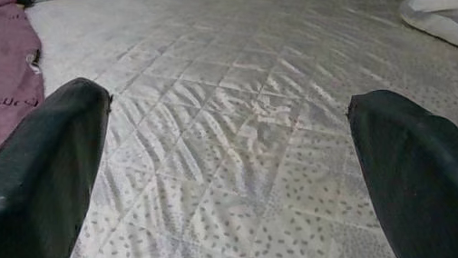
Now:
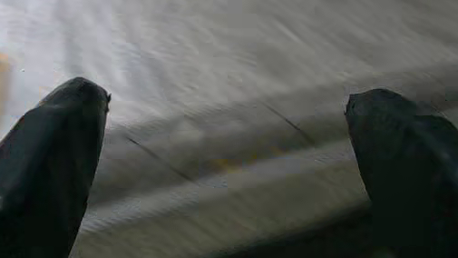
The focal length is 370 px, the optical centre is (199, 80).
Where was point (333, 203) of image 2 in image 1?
out of view
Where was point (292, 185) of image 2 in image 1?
out of view
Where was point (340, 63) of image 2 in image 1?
hidden
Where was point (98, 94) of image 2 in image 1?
on the gripper
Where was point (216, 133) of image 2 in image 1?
out of view
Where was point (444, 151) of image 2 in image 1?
on the gripper
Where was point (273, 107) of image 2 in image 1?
out of view
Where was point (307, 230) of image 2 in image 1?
out of view
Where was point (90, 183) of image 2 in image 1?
on the gripper
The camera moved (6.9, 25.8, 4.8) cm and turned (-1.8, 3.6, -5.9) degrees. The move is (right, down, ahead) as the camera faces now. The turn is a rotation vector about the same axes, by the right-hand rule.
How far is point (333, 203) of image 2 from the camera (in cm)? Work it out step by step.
Match in image 1: out of view, so can't triangulate
Depth by eye ≈ 39.8 cm
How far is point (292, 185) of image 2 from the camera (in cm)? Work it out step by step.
Match in image 1: out of view, so can't triangulate
Depth by eye ≈ 36.1 cm
